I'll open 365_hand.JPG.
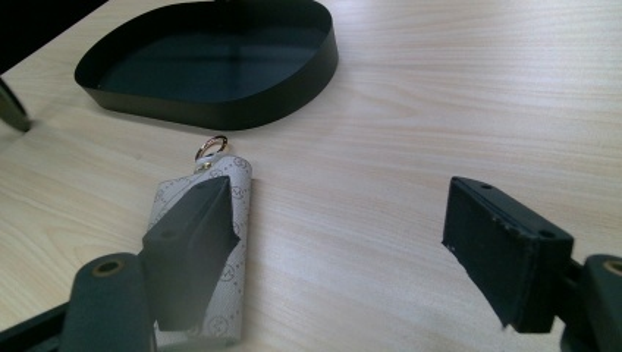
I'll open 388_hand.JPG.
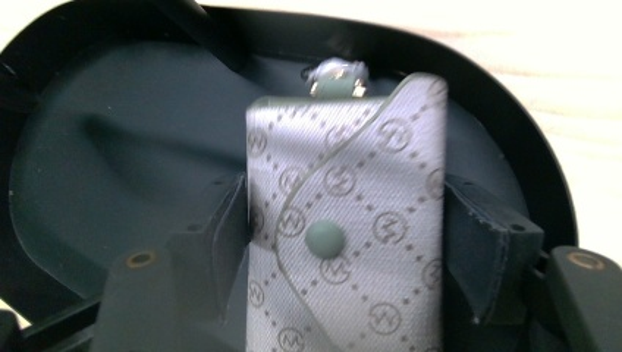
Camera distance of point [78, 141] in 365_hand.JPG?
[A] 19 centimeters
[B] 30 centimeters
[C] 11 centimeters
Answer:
B
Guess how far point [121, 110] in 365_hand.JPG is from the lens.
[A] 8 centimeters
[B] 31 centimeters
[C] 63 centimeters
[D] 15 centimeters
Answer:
B
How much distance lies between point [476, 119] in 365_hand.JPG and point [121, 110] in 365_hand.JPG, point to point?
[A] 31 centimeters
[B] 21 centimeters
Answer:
A
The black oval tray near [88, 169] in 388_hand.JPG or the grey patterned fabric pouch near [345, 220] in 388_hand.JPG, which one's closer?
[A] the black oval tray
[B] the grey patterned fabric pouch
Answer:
B
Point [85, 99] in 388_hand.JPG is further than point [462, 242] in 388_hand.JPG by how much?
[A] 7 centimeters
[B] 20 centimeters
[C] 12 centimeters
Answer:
C
